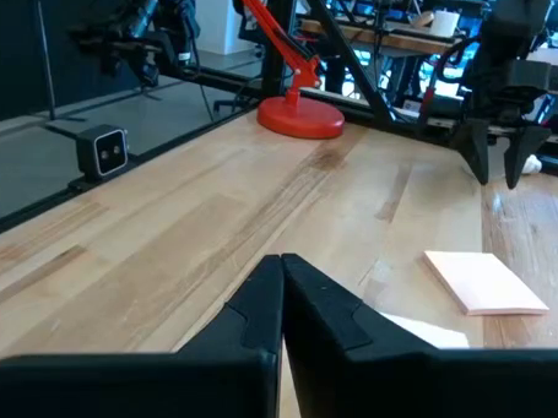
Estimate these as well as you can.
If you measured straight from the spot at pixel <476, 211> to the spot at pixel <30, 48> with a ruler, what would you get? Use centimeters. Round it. 280 centimeters.
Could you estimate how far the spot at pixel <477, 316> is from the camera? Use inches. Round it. 13 inches.
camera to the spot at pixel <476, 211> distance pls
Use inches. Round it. 19 inches.
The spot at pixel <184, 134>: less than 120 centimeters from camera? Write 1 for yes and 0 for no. 1
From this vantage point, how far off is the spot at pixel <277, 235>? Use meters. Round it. 0.39 meters.
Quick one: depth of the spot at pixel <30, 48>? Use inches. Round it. 94 inches.
